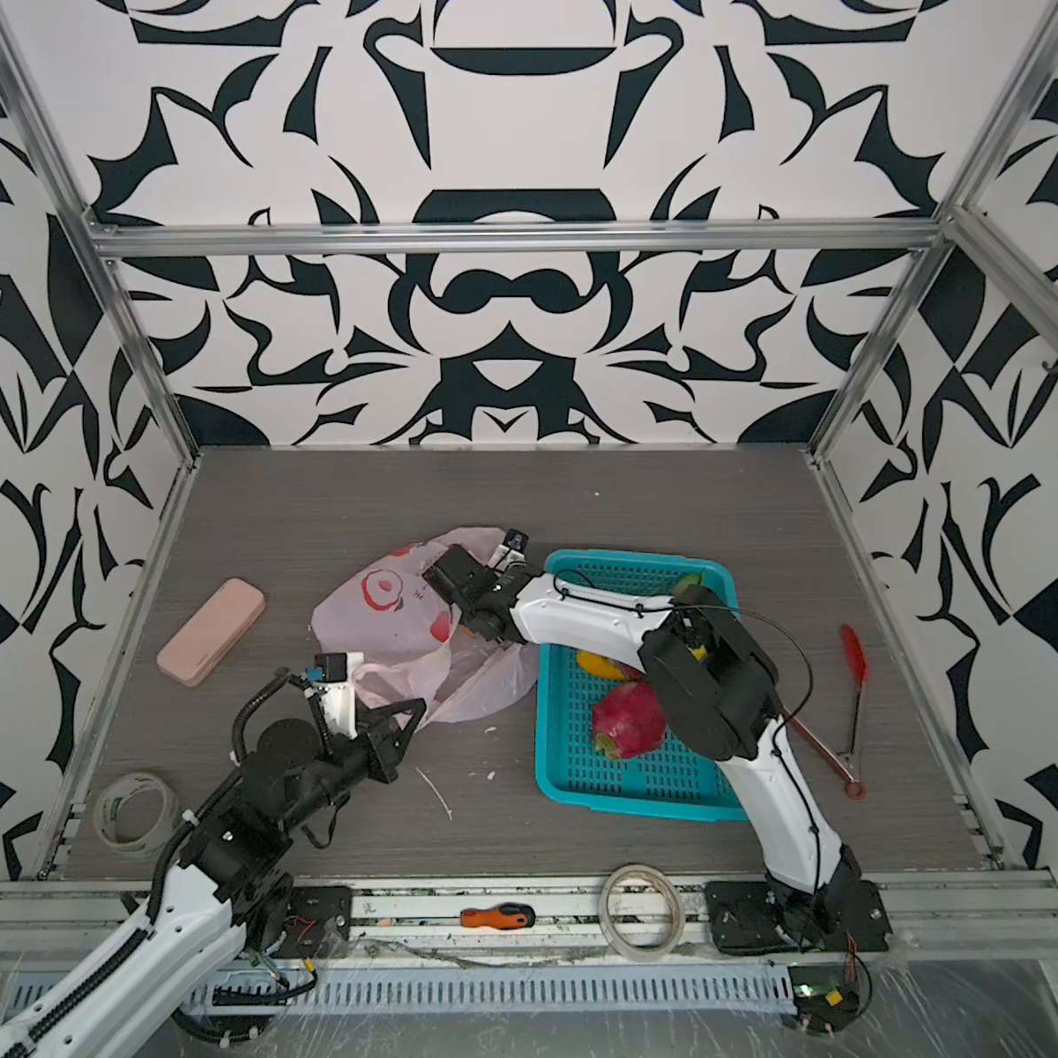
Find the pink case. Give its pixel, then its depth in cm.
(234, 607), 99.1 cm
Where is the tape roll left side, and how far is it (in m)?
(119, 786), 0.814 m
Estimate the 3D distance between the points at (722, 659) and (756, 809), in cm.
15.5
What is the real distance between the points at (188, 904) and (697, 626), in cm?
50.4
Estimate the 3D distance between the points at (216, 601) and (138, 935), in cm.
53.0
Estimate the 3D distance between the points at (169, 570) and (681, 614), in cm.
83.3
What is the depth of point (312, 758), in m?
0.618
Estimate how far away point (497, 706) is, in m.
0.869
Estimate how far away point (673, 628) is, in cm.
59.8
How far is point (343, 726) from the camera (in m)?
0.719
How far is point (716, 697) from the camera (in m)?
0.562
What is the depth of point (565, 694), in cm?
93.4
